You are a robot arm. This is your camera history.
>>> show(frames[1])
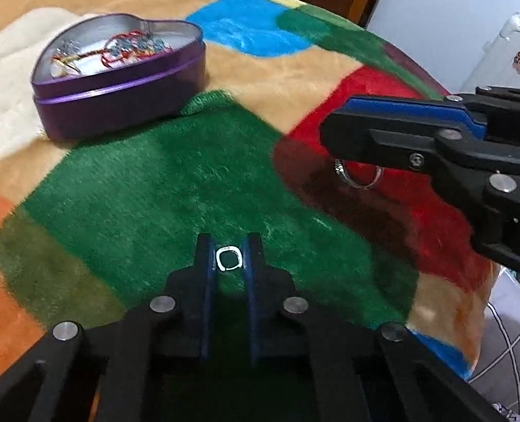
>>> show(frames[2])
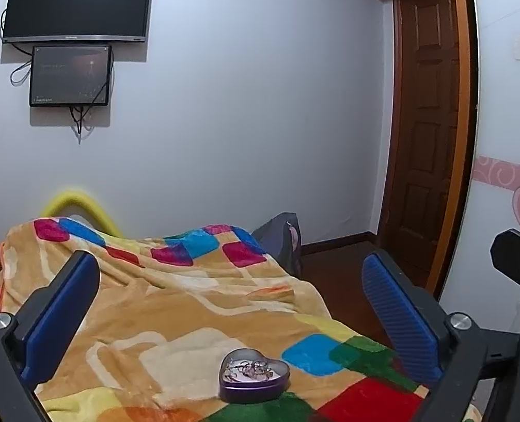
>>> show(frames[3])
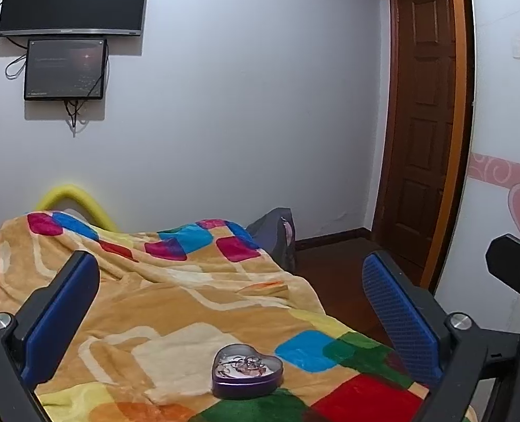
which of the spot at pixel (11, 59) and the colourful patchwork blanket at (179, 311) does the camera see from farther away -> the spot at pixel (11, 59)
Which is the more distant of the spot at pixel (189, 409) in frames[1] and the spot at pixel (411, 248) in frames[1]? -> the spot at pixel (411, 248) in frames[1]
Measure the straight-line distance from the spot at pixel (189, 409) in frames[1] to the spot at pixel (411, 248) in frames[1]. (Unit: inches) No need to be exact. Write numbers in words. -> five inches
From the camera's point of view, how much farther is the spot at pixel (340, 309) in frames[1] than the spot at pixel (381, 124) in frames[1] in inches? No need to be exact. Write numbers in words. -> one inch
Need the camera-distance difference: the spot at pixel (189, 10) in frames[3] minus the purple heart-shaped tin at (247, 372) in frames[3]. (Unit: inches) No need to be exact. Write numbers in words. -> thirty-seven inches
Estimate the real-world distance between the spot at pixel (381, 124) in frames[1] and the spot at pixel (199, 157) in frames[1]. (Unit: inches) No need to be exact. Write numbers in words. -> four inches
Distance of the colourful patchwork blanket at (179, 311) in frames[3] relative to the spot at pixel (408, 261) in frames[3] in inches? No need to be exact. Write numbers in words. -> seventy-seven inches
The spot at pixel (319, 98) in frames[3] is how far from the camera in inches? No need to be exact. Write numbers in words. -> seventy-five inches
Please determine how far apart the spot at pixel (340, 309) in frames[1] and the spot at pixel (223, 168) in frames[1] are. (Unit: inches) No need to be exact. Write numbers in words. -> three inches
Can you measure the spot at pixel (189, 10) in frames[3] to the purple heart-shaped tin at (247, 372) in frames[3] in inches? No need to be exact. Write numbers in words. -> sixty-three inches
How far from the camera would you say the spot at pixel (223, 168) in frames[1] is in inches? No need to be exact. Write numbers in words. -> six inches
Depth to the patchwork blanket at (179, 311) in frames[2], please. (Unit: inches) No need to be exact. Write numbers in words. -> twenty-two inches
